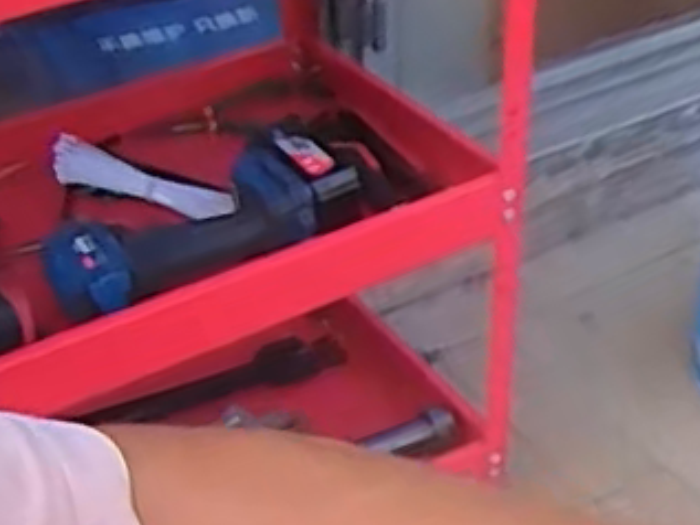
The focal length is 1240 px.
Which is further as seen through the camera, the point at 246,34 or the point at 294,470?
the point at 246,34

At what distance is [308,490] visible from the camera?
344 millimetres

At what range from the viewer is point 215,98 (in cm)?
121.7

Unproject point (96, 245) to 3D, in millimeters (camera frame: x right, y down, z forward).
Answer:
(-187, -12, 915)

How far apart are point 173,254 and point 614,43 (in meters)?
0.914

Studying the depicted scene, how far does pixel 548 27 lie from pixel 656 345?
1.420 ft

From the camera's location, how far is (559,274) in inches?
61.24

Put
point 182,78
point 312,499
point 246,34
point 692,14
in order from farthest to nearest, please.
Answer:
point 692,14 > point 246,34 > point 182,78 > point 312,499

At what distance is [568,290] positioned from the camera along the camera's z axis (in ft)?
5.052

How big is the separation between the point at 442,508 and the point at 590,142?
129.4 cm

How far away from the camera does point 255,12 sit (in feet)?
4.685

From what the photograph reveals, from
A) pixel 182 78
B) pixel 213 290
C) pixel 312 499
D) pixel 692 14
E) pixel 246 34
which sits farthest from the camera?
pixel 692 14

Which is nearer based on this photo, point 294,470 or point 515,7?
point 294,470

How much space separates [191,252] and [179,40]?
1.689 feet

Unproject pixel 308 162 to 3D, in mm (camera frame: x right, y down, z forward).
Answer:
(-33, -79, 981)

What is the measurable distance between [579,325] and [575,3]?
1.374 feet

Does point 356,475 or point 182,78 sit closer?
point 356,475

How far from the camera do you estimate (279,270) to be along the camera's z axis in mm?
904

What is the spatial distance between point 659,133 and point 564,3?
0.684 ft

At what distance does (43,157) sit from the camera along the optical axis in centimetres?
112.6

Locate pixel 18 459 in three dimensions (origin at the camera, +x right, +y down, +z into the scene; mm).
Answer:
(-91, 54, 338)

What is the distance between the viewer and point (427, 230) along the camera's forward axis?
0.976m

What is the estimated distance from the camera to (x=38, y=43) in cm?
153.2
